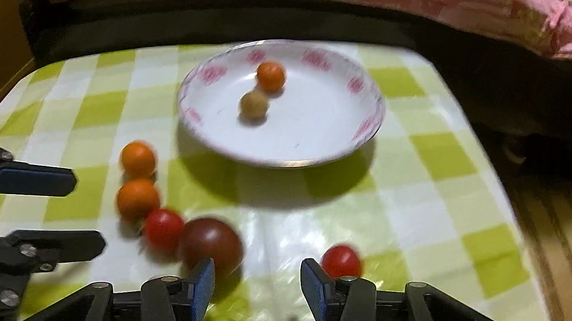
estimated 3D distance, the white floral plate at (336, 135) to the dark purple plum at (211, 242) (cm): 15.3
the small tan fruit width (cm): 2.6
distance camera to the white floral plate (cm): 27.4
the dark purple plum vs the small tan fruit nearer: dark purple plum
